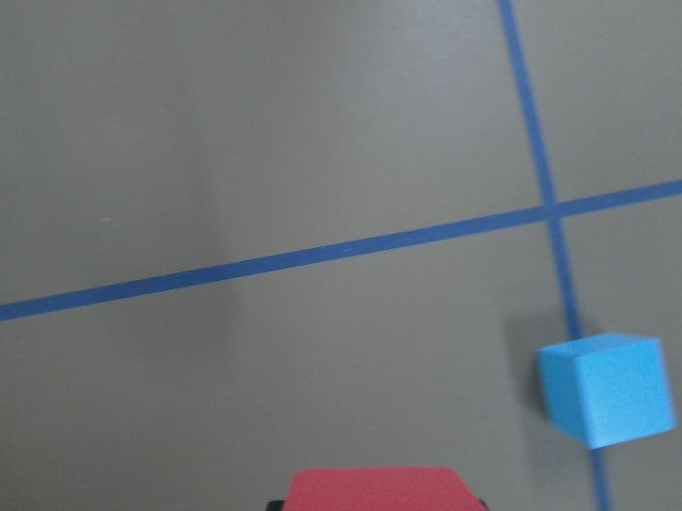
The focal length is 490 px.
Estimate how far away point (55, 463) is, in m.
0.301
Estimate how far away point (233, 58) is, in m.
0.324
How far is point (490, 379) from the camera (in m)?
0.318
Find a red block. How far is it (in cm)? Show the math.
Location: (394, 489)
Edge pixels: (290, 489), (468, 489)
Size in pixels = 468 - 290 = 178 px
Actual size ≈ 5.1 cm
Distance = focal length × actual size / size in pixels = 490 × 5.1 / 178 = 14.0 cm
